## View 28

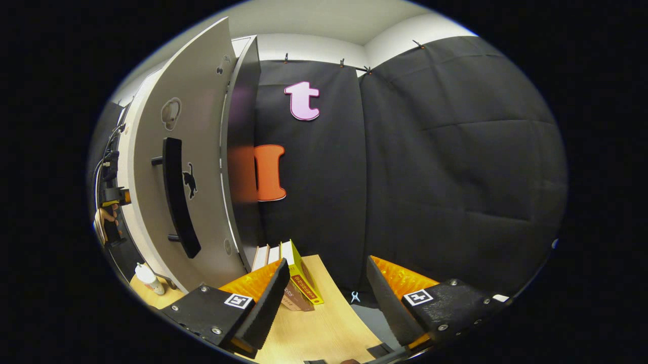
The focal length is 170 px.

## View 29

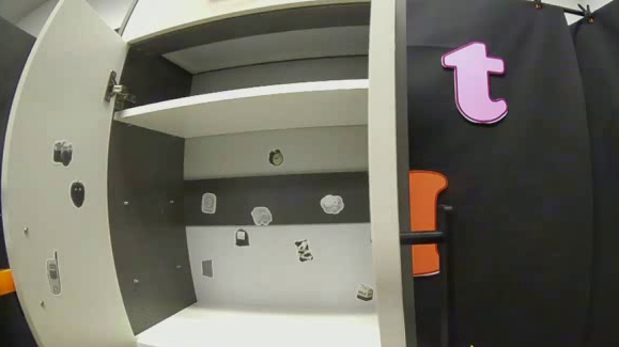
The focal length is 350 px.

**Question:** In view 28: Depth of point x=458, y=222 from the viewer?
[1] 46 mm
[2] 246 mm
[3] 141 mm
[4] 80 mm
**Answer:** 2

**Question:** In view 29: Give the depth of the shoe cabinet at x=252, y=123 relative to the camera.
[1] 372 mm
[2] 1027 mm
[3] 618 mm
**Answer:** 1

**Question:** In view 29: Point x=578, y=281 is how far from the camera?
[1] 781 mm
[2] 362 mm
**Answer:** 2

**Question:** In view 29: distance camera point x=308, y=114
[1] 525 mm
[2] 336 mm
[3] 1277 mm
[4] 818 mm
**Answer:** 2

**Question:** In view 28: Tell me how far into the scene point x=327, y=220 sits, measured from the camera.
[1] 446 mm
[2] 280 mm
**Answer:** 1

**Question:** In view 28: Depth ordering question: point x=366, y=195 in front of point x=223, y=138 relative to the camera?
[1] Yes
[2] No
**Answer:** 2

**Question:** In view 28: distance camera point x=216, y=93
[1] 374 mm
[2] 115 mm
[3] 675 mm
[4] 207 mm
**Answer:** 2

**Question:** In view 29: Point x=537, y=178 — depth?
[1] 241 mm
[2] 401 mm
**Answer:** 2

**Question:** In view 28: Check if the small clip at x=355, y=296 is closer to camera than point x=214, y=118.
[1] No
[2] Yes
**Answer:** 1

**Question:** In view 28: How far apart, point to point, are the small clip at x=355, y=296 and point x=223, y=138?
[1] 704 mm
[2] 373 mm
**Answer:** 1

